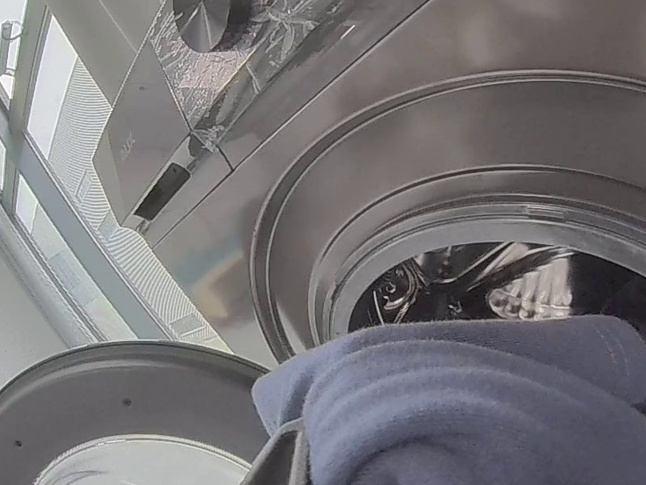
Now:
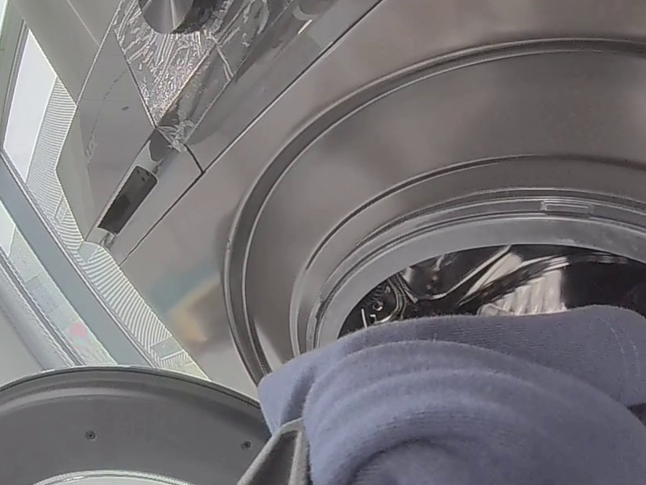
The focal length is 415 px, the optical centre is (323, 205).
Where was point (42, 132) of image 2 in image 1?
[65, 111]
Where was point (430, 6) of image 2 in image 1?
[432, 39]
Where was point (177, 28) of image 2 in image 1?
[212, 48]
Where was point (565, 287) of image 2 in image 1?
[571, 275]
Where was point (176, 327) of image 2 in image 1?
[200, 302]
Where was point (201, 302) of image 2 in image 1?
[222, 279]
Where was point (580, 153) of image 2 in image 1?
[561, 166]
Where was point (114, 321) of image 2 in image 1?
[134, 295]
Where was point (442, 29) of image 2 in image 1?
[442, 59]
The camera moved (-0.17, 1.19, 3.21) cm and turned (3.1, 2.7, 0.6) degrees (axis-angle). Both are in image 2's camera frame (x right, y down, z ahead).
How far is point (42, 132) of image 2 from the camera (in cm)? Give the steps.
Same point in image 1: (65, 111)
Lens distortion: too large to triangulate
Depth by eye ≈ 193.8 cm
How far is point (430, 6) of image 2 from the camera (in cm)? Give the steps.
Same point in image 1: (432, 39)
Lens distortion: too large to triangulate
Depth by eye ≈ 14.9 cm
